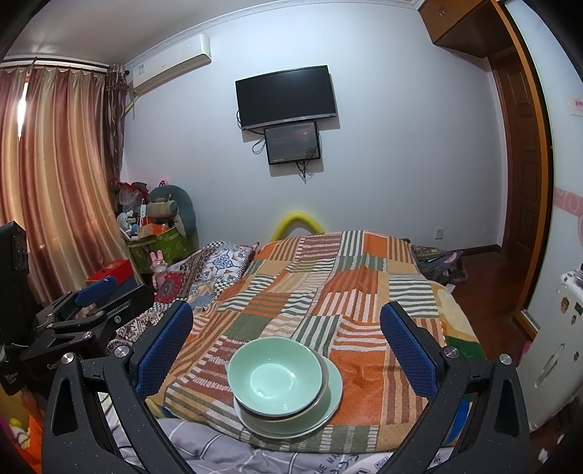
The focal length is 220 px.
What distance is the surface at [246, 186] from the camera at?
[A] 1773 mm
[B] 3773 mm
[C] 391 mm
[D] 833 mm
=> A
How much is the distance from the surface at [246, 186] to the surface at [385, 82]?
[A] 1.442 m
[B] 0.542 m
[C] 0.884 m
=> A
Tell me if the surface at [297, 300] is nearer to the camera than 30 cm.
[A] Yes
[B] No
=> B
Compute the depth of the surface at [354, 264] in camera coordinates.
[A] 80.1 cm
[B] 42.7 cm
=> A
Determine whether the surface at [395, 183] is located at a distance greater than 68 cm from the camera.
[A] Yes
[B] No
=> A
